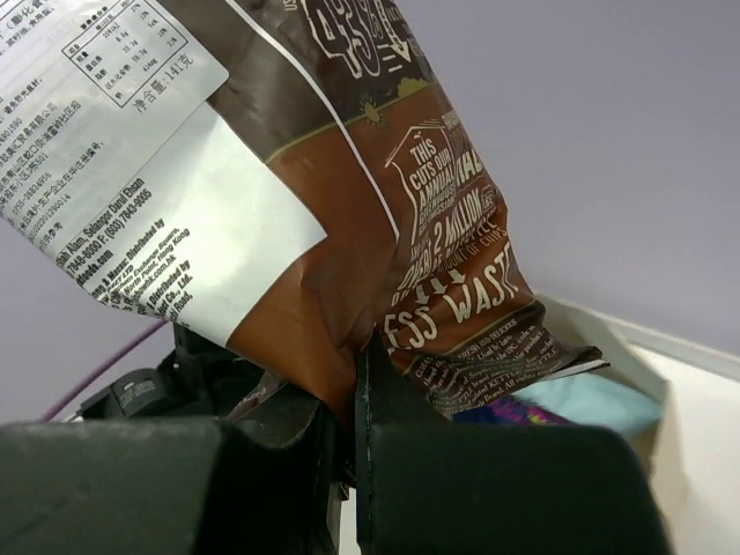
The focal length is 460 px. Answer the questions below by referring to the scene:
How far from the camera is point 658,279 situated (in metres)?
0.56

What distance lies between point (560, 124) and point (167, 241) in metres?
0.52

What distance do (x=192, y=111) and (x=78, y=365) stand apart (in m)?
0.58

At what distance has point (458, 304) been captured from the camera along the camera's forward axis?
5.64 inches

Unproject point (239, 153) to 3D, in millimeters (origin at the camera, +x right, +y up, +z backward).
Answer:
(-26, 25, -89)

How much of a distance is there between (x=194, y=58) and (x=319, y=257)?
4.5 cm

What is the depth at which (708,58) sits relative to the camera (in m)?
0.37

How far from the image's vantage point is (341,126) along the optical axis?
99 mm

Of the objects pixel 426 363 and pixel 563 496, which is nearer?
pixel 563 496

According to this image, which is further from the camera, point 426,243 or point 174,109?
point 426,243

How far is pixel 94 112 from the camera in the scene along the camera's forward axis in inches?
3.30

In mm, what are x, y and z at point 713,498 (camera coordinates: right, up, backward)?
(366, -233, -484)

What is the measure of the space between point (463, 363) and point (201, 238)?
9.2 centimetres

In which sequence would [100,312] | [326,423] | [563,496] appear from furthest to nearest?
[100,312] → [326,423] → [563,496]

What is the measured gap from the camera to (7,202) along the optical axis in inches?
3.33

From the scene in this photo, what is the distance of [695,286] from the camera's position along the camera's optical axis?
0.52m

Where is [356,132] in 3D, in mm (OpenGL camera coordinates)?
(-4, 33, -103)

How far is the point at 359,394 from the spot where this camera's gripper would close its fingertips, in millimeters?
57

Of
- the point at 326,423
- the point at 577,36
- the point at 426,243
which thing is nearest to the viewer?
the point at 326,423

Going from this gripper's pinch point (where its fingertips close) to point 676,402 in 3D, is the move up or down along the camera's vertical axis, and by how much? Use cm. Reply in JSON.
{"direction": "down", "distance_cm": 13.6}

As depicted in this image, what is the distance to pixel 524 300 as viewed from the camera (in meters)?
0.15

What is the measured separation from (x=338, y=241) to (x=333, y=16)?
0.05 metres

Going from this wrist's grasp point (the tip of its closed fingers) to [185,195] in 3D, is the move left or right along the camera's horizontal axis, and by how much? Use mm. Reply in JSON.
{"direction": "left", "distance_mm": 31}

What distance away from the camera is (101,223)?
8.8 cm

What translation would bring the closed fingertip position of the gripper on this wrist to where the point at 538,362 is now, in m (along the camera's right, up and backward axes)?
(0.063, -0.009, -0.009)

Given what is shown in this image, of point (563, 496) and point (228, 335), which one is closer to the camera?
point (563, 496)
